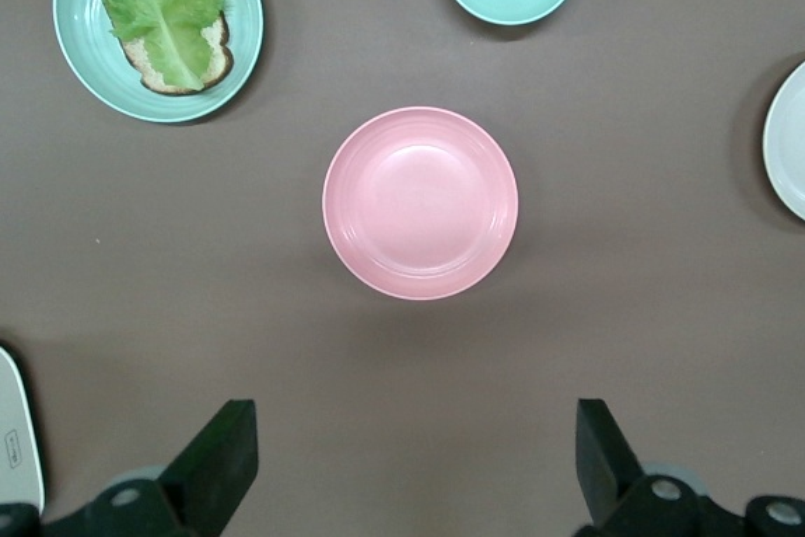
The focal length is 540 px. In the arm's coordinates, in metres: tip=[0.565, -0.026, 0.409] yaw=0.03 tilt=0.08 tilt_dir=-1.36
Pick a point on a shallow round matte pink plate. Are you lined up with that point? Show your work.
Shallow round matte pink plate: pixel (422, 185)
Spot straight below the gripper: (437, 201)
Gap right in the image ≈ -0.016 m
Gap up in the image ≈ 0.016 m
Image right, in the arm's axes = (cos(yaw), sin(yaw)) = (cos(0.03), sin(0.03)) = (1.000, 0.030)
Image up, in the arm's axes = (-sin(yaw), cos(yaw)) = (-0.030, 1.000)
Move = gap right × image right + gap up × image up = -0.016 × (1.000, 0.030) + 0.016 × (-0.030, 1.000) = (-0.016, 0.016) m
Target = tip + move = (0.565, -0.026) + (-0.016, 0.016) = (0.549, -0.010) m
Distance to move = √((-0.016)² + 0.016²) = 0.023 m
Lined up (within 0.02 m)? 0.023 ≥ 0.02, so no
